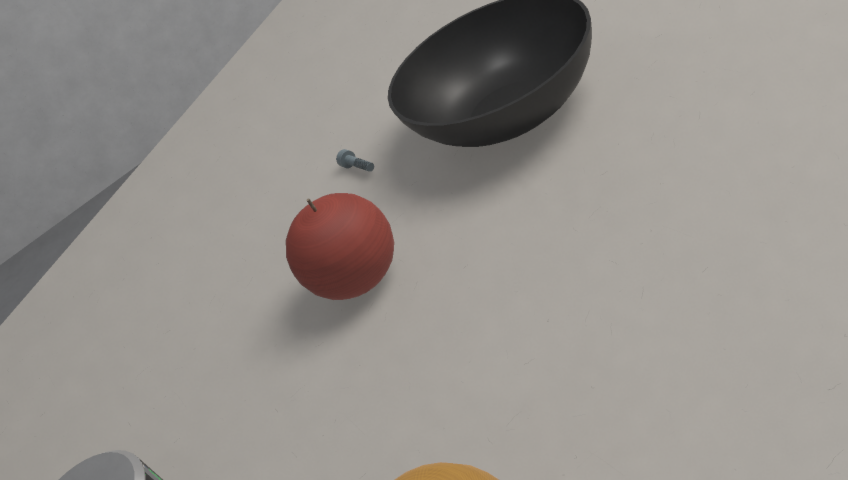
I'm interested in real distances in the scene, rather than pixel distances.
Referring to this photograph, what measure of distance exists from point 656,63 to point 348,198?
10.17 inches

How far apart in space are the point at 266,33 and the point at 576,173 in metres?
0.578

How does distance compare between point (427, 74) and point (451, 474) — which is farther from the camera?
point (427, 74)

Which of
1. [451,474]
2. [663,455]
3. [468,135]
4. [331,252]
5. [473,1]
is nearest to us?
[451,474]

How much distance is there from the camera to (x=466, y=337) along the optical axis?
1.709 feet

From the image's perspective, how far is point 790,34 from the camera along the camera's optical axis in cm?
59.7

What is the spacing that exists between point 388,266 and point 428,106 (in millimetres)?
177

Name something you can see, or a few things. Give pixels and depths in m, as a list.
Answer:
- bowl (493, 72): 0.716 m

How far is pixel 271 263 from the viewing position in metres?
0.672

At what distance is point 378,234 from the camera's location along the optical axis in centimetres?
56.3

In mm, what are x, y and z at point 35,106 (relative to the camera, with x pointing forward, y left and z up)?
(2577, 1173, 403)

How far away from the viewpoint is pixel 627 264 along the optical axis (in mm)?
507

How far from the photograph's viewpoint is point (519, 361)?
1.604ft

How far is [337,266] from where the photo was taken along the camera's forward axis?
0.552 m

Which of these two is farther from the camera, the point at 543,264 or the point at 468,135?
the point at 468,135

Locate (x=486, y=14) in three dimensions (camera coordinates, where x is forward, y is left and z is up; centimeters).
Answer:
(71.2, -5.2, 18.8)

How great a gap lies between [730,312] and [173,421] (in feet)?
1.212

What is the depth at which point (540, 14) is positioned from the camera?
2.271ft
